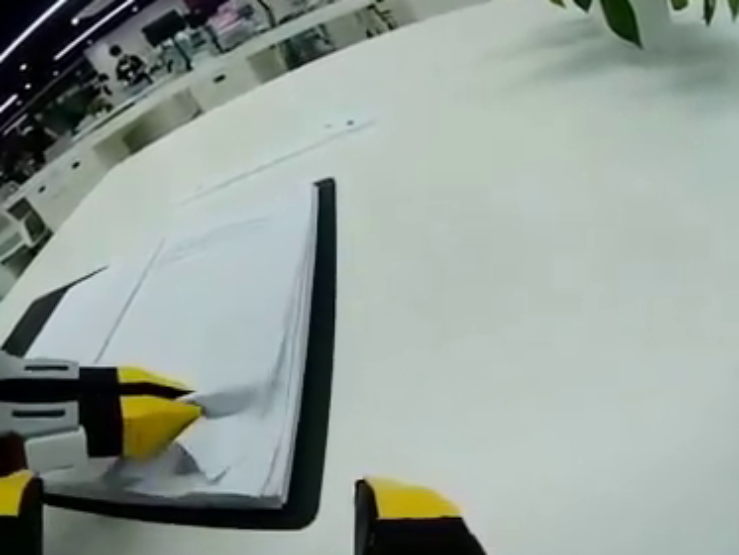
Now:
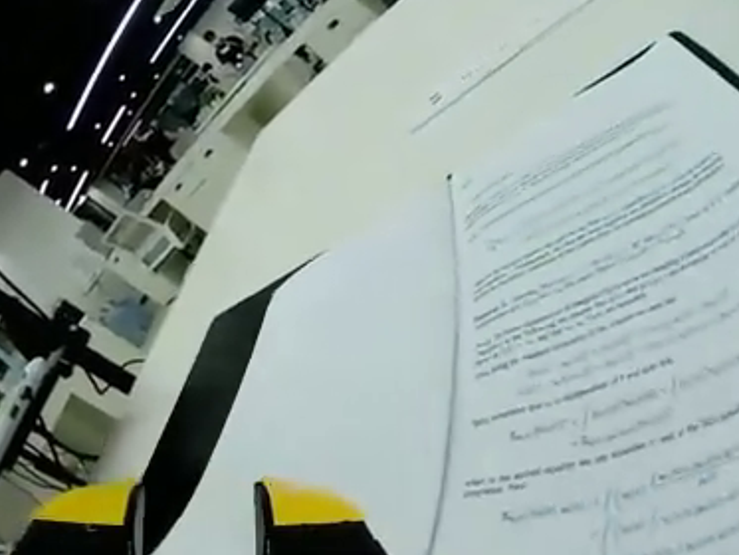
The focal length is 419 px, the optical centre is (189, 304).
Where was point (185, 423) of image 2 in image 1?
hidden
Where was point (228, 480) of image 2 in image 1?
hidden
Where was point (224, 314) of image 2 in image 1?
[39, 300]
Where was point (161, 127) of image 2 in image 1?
[43, 123]
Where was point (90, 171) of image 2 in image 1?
out of view
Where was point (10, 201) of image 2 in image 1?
out of view
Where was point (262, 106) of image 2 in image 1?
[138, 132]
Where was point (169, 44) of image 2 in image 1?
[77, 46]
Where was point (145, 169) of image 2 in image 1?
[17, 162]
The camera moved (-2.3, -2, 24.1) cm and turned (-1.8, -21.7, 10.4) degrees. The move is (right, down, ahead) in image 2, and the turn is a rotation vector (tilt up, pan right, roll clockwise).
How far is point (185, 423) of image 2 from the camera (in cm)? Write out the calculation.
Same point in image 1: hidden, so can't triangulate
Estimated depth: about 35.5 cm
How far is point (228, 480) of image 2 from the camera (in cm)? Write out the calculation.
Same point in image 1: hidden, so can't triangulate
Estimated depth: about 24.2 cm
